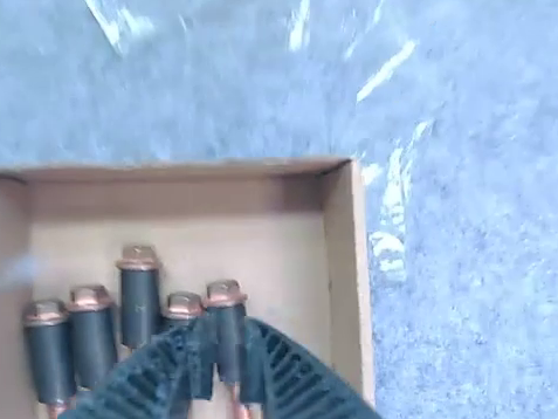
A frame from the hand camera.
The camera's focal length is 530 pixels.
Need the farther of the point at 532,104 and the point at 355,265 from the camera.

The point at 532,104 is farther.

how far is it the point at 480,267 to the point at 18,167
In cm, please.

21.3 cm or so.

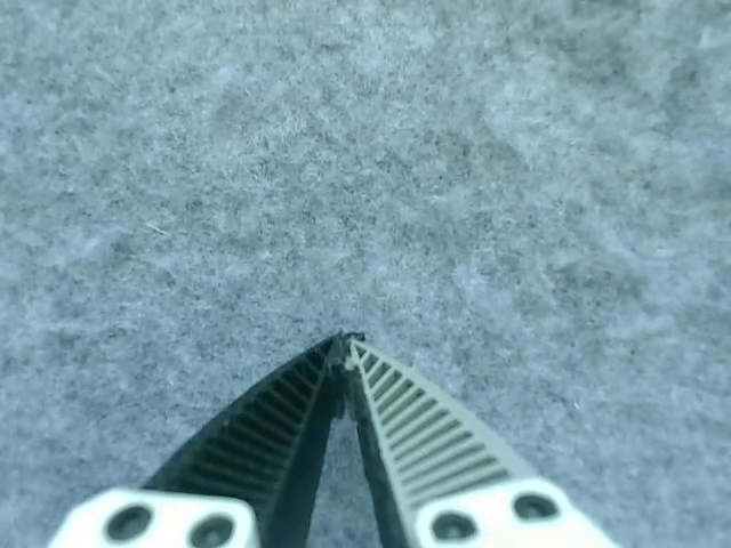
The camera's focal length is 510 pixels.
how far is it the point at 57,482 to the point at 18,62
In cm, please.

11.7 cm or so.

